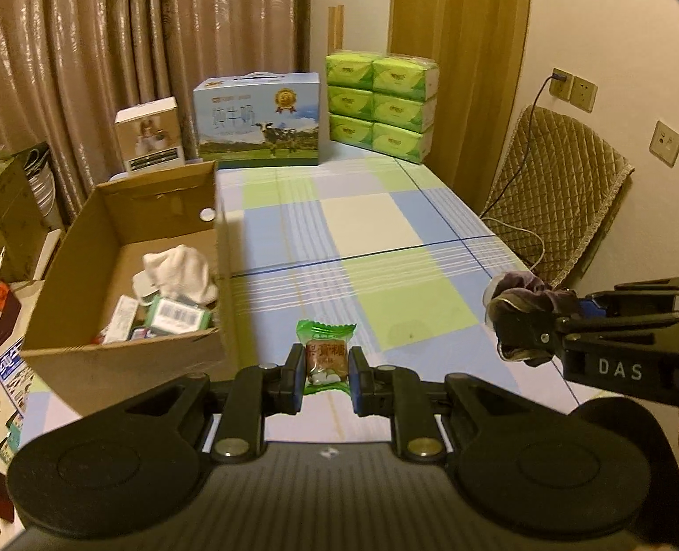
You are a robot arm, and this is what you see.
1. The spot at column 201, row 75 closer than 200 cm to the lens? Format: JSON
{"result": true}
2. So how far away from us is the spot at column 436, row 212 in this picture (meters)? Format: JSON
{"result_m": 0.622}
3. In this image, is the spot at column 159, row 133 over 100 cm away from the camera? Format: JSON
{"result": false}
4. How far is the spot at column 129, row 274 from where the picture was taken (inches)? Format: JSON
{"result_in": 17.7}
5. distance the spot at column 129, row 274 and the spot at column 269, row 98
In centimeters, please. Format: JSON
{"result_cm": 44.9}
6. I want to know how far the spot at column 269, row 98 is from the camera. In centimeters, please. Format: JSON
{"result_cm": 61.4}
